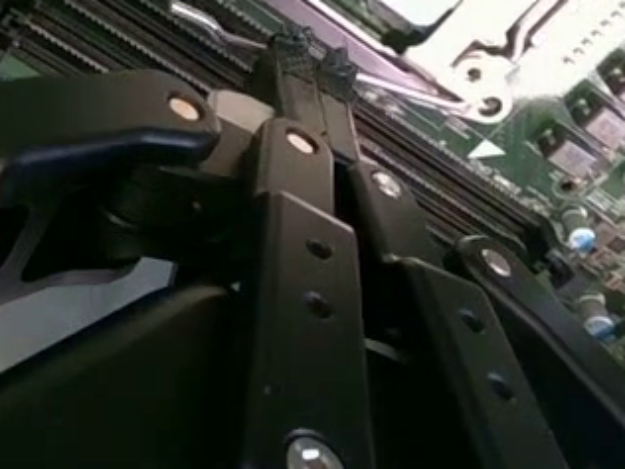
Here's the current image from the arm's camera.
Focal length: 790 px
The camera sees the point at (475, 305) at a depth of 0.101 m.
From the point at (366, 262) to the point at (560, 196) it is 0.109 m.
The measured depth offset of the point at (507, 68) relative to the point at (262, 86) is 0.026 m.
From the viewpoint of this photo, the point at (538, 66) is 0.178 m away.
